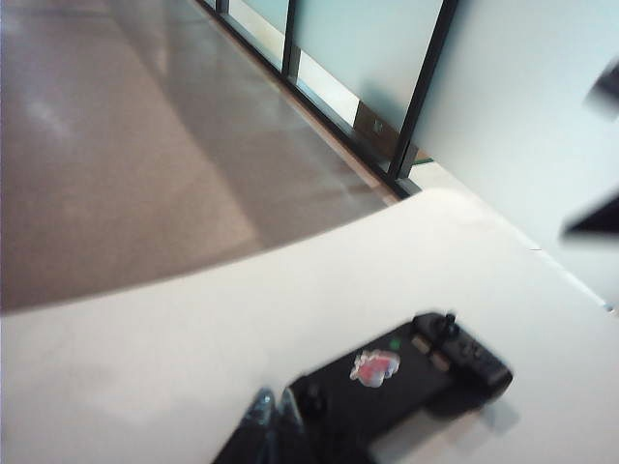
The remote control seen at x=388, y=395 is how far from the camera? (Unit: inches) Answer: 15.7 inches
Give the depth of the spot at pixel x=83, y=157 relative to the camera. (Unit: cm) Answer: 191.6 centimeters
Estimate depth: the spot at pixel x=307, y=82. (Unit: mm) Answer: 2723 millimeters
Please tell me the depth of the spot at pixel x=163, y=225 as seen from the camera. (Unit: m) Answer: 1.671 meters
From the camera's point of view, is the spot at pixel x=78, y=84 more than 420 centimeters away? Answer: No
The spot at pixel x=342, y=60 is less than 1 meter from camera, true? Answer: No
